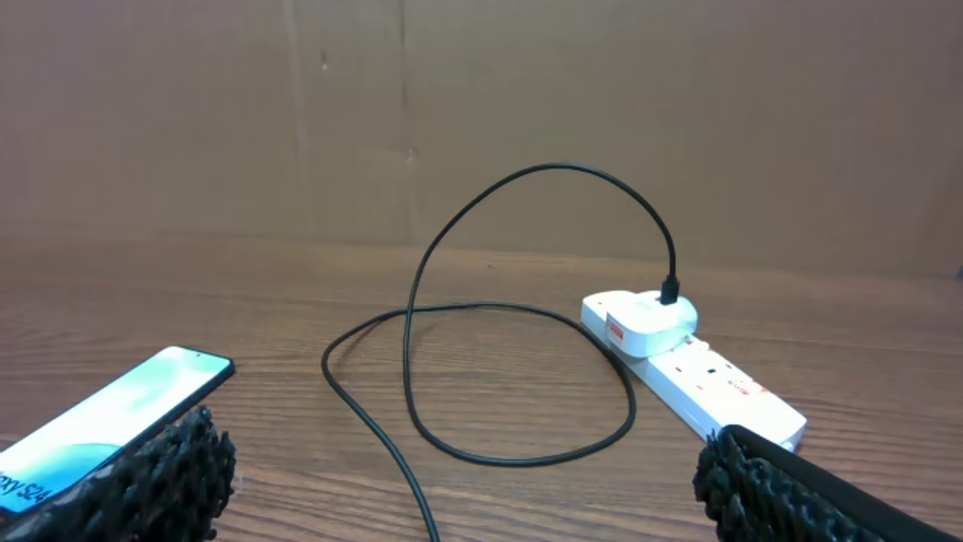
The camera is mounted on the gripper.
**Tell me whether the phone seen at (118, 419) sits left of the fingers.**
Yes

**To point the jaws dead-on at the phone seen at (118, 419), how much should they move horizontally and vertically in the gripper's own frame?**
It's 25.8 centimeters left and 17.0 centimeters down in the gripper's frame.

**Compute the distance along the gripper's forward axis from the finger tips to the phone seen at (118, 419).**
19.7 centimeters ahead.

